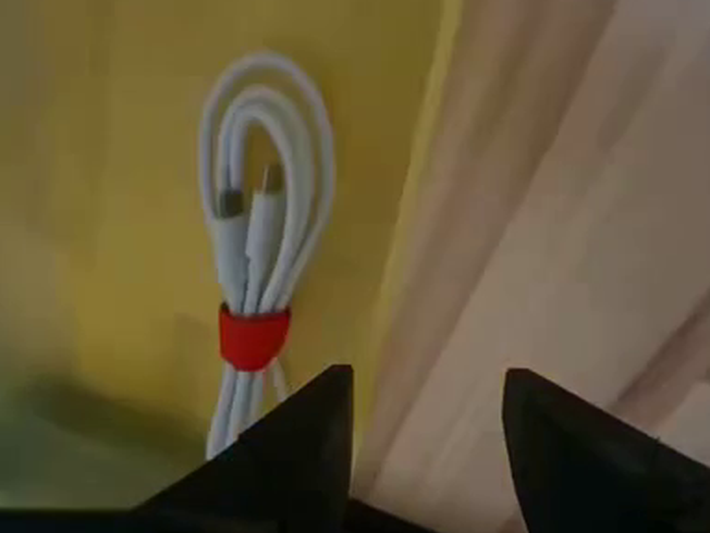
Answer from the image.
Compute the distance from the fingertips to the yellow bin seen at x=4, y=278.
approx. 0.170 m
